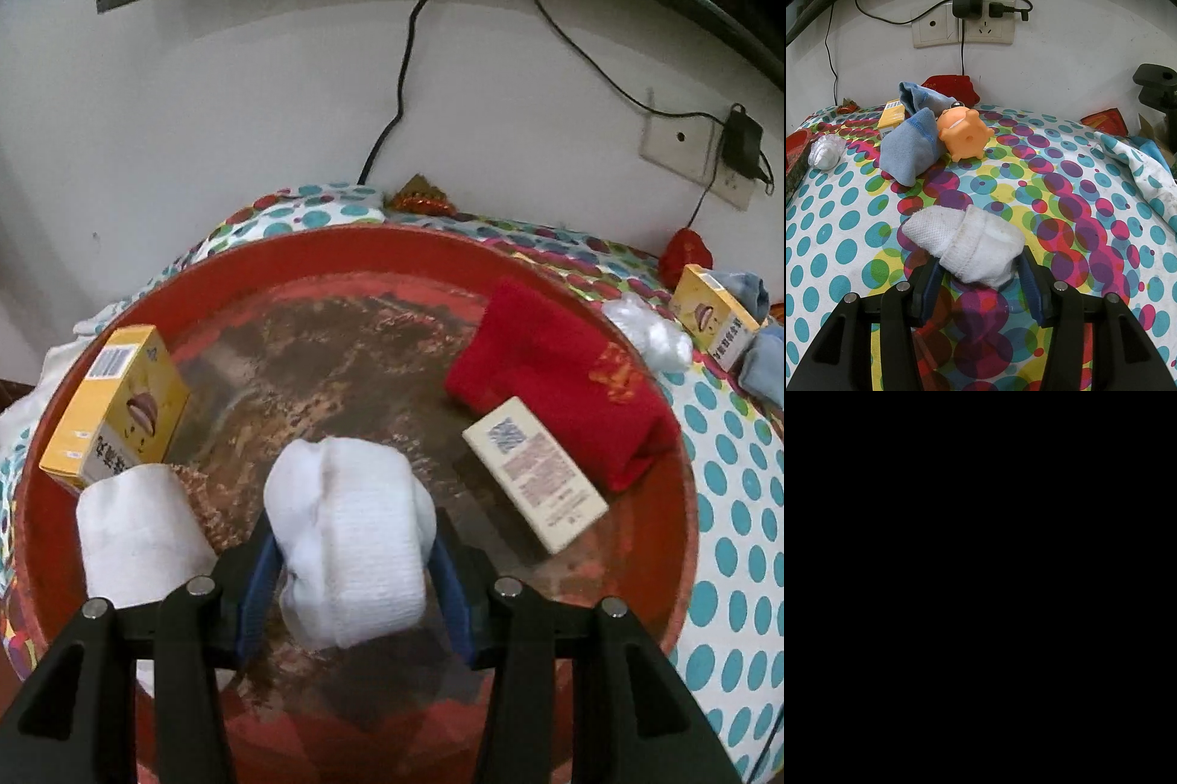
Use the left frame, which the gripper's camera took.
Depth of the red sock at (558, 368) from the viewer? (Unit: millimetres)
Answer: 153 millimetres
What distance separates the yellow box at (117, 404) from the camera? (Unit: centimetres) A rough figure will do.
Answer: 13 centimetres
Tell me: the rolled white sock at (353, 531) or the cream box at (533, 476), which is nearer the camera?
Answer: The rolled white sock
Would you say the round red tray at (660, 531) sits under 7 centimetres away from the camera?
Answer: No
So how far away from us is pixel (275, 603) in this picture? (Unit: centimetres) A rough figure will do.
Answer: 12 centimetres
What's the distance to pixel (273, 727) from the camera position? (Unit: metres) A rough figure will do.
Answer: 0.09 metres
